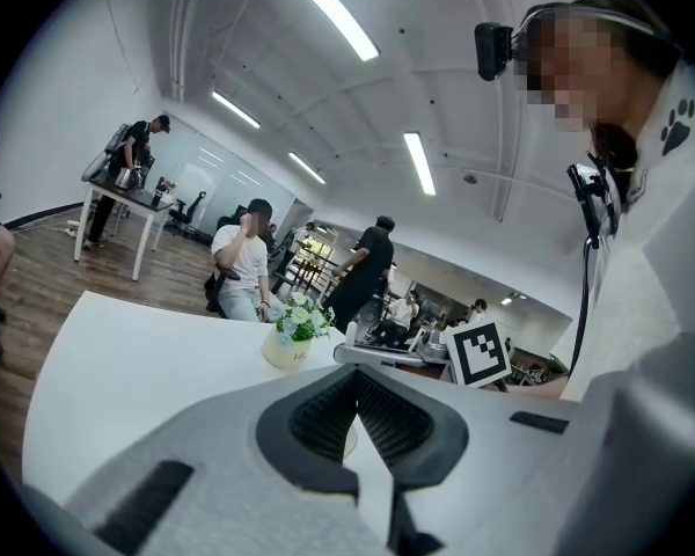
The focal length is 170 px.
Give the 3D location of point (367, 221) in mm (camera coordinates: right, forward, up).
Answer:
(541, 4571, 1523)

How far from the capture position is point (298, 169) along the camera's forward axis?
4.894m

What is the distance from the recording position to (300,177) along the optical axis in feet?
16.600

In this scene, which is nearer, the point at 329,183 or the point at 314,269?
the point at 314,269

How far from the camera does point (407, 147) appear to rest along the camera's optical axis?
2.809 metres

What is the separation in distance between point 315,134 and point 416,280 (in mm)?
4757

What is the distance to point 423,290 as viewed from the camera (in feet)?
14.714

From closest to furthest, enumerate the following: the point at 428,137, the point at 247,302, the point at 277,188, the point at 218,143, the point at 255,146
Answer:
the point at 247,302 → the point at 428,137 → the point at 218,143 → the point at 255,146 → the point at 277,188

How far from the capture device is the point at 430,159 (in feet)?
9.014

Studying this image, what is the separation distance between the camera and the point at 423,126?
214.6 cm

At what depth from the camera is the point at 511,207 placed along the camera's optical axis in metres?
2.223

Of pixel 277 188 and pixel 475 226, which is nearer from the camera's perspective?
pixel 475 226

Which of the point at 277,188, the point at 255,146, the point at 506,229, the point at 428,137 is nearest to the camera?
the point at 428,137

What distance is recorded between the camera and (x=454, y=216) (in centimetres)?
329.3

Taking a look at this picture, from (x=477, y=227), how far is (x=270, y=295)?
3853mm

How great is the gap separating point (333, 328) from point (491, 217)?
3.857 metres

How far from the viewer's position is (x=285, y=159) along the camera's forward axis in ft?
14.666

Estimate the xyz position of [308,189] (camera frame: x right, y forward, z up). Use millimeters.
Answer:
(-1308, 5419, 2958)

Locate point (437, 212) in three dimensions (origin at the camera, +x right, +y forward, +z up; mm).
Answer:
(2010, 3524, 1482)

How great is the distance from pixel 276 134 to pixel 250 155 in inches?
39.09

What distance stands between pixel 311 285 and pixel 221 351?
4.653 meters

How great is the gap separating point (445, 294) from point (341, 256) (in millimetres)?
3167

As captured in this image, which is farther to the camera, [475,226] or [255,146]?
[255,146]
